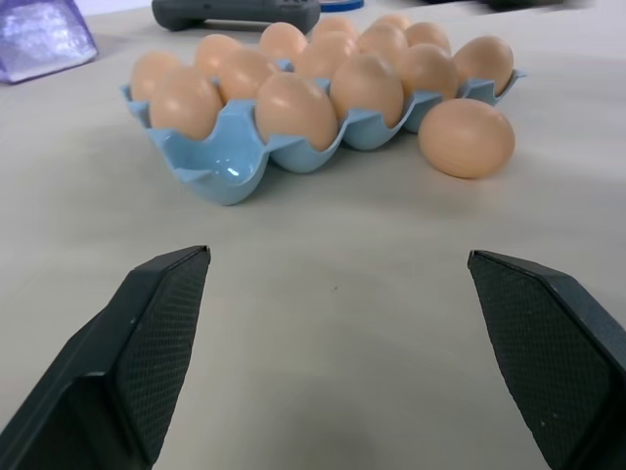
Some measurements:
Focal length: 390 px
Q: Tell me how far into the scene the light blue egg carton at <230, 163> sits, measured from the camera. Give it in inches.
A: It's 8.0 in away.
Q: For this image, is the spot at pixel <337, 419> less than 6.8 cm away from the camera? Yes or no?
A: no
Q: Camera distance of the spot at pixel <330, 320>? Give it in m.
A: The camera is 0.135 m from the spot at pixel <330, 320>.
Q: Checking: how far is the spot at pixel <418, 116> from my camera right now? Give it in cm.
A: Its depth is about 22.8 cm.
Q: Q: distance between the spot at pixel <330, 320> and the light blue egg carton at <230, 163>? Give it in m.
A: My estimate is 0.108 m.
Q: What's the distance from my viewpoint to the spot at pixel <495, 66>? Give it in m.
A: About 0.248 m.
